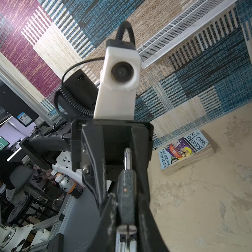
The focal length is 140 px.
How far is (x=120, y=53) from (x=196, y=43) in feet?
1.718

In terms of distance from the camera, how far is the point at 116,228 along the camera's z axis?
0.067 m

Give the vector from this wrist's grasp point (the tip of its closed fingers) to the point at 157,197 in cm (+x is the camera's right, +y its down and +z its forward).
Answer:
(11.4, 19.4, 42.6)

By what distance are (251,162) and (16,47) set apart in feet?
3.035

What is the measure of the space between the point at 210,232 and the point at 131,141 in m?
0.370

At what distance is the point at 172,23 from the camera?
0.467m

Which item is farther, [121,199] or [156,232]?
[121,199]

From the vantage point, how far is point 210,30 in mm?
500

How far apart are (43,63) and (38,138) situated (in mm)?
384

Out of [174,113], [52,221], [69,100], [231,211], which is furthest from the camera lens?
[52,221]

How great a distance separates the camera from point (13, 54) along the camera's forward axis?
1.973 ft

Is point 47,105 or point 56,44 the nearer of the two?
point 56,44

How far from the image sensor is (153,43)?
19.49 inches

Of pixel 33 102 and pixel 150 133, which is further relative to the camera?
pixel 33 102

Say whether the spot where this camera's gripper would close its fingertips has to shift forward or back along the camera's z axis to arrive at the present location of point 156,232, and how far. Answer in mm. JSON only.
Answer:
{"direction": "back", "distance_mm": 33}

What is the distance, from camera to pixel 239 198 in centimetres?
36.5

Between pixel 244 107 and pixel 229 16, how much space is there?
0.309m

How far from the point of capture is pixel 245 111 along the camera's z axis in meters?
0.529

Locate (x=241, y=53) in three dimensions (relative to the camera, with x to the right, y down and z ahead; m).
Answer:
(0.432, -0.256, 0.525)

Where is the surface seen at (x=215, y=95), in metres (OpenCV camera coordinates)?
(0.389, -0.123, 0.616)

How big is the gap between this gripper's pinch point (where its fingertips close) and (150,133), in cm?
10.4

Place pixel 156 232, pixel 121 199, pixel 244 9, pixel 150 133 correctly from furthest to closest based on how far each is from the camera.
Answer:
pixel 244 9 > pixel 150 133 > pixel 121 199 > pixel 156 232

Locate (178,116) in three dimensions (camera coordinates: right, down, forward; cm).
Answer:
(25.2, -4.4, 68.3)

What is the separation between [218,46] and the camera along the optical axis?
1.712 ft

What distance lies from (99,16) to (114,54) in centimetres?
49.1

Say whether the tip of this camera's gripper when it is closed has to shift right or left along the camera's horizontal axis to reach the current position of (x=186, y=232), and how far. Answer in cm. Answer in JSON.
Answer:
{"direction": "right", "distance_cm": 16.6}

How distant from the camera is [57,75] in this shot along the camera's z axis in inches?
24.87
